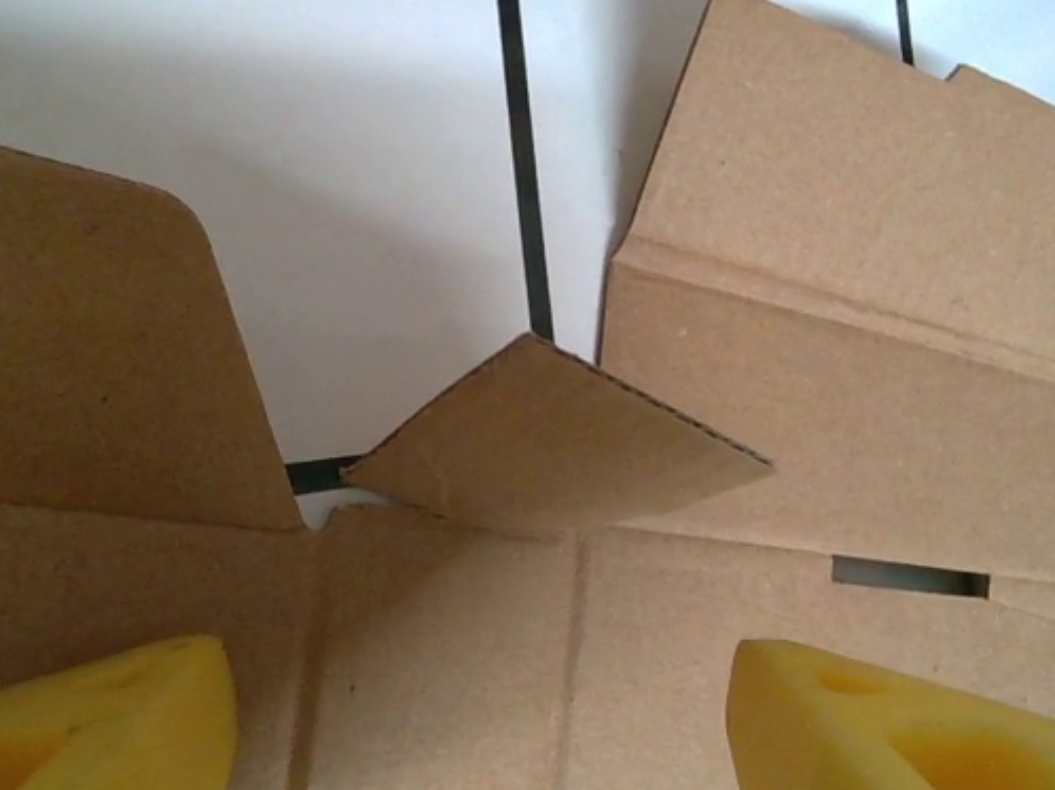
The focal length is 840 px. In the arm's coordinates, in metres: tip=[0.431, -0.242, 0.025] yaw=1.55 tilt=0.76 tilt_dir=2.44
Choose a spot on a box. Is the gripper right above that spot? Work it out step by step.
Box: pixel (875, 274)
Going straight down, the gripper lands at: (415, 652)
Gap right in the picture: about 0.095 m
Gap up in the picture: about 0.059 m
Picture right, in the arm's axes = (cos(yaw), sin(yaw)) = (cos(1.55), sin(1.55)) = (0.021, 1.000)
Picture up, in the arm's axes = (-sin(yaw), cos(yaw)) = (-1.000, 0.021)
Move = gap right * picture right + gap up * picture up = 0.095 * (0.021, 1.000) + 0.059 * (-1.000, 0.021) = (-0.057, 0.096) m
Target = tip + move = (0.431, -0.242) + (-0.057, 0.096) = (0.374, -0.146) m
Distance to move = sqrt((-0.057)^2 + 0.096^2) = 0.112 m
Lined up (within 0.02 m)? 0.112 >= 0.02, so no
